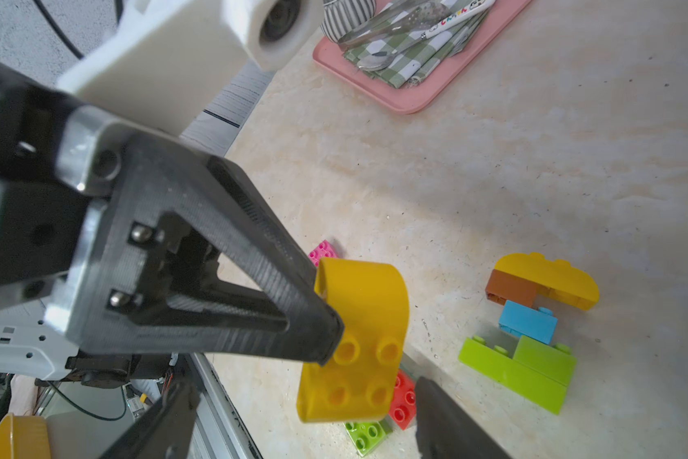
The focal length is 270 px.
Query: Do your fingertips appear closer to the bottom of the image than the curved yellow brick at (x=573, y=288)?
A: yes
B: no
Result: A
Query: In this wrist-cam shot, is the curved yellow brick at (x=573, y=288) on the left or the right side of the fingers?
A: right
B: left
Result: A
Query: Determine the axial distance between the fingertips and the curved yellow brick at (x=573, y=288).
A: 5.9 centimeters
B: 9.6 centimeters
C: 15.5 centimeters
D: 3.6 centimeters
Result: B
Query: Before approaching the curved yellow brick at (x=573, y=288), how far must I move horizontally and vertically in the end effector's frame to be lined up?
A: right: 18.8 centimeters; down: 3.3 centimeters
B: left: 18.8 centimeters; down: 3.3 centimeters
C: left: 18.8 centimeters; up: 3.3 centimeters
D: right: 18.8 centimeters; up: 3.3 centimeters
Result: A
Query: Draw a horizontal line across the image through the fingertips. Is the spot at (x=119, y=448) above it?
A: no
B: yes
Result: A
